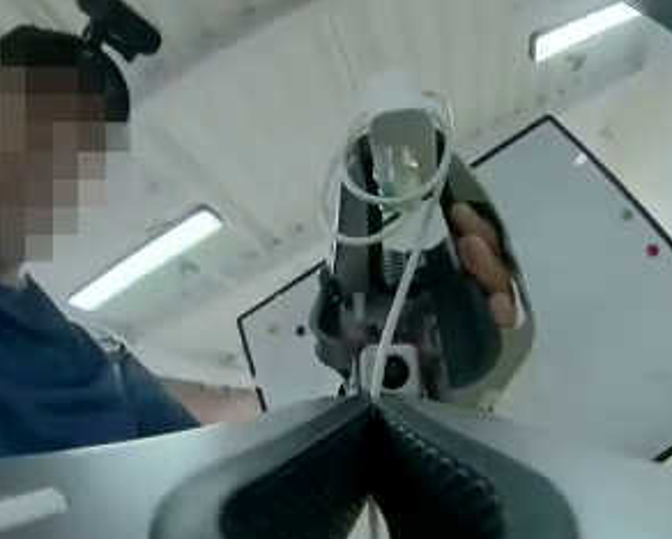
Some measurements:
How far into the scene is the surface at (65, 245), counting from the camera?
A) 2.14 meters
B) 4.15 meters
A
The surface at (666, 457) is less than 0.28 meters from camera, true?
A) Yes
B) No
B
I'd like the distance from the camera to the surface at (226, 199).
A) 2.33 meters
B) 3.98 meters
A
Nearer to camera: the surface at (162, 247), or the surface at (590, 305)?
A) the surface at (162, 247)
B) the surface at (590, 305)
B
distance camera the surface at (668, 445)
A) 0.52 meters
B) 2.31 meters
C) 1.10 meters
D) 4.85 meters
A
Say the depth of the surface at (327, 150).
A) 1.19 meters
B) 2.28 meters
B
